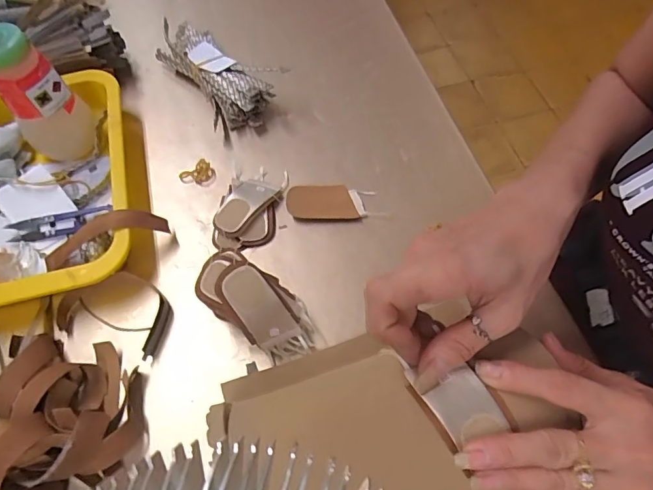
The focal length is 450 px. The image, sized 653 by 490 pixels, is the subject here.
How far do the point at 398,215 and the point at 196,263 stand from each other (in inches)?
7.70

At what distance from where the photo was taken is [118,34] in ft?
1.746

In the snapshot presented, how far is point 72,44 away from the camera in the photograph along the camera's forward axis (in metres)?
0.484

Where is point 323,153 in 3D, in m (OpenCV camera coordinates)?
(-0.003, -0.094, 0.468)

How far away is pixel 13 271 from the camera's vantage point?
0.411 m

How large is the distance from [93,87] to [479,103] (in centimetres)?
137.7

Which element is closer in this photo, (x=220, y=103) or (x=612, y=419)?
(x=612, y=419)

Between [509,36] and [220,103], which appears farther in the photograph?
[509,36]

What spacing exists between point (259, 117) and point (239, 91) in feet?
0.120

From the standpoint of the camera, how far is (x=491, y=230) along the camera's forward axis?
0.248 m

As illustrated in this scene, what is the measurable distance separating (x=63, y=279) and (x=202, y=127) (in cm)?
21.5

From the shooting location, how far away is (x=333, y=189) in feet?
1.464

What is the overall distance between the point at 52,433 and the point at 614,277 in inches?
17.29

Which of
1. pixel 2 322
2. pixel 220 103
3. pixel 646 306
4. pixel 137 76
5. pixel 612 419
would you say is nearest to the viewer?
pixel 612 419

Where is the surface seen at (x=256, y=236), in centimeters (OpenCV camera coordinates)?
(-6.5, -0.8, 42.4)

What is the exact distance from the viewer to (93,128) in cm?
47.5

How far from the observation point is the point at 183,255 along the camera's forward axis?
43.3cm

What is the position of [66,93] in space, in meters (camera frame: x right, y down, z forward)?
(-0.247, -0.144, 0.436)

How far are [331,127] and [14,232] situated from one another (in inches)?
12.68

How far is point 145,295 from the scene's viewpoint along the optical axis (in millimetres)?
410

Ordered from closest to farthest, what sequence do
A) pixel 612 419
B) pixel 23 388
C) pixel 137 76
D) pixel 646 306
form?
pixel 612 419 → pixel 646 306 → pixel 23 388 → pixel 137 76

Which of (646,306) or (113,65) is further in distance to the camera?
(113,65)

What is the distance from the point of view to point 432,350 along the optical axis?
0.248 metres
